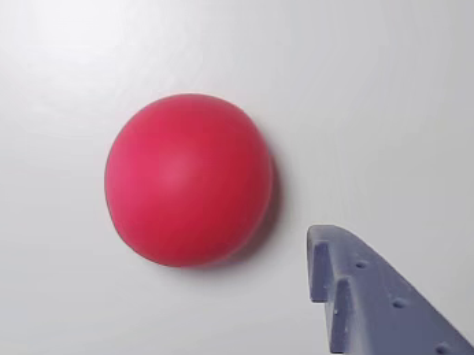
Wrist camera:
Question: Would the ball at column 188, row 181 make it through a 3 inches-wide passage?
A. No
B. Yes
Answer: B. Yes

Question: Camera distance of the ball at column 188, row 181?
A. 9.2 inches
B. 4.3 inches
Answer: A. 9.2 inches

